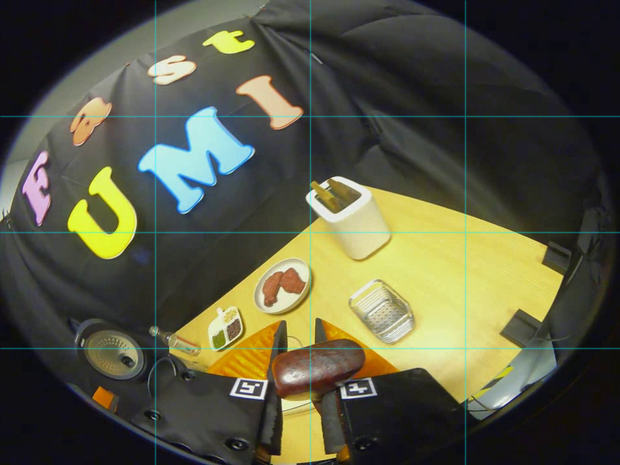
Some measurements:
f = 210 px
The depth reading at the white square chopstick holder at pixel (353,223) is 43.5 cm.
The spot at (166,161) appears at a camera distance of 54.1 cm.
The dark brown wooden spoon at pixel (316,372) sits 6.2 cm from the camera.
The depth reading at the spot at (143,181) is 51.7 cm.
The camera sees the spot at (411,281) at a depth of 38.9 cm.
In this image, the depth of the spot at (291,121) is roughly 73.6 cm.
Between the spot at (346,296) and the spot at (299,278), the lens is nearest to the spot at (346,296).
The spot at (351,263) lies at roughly 52.2 cm from the camera.
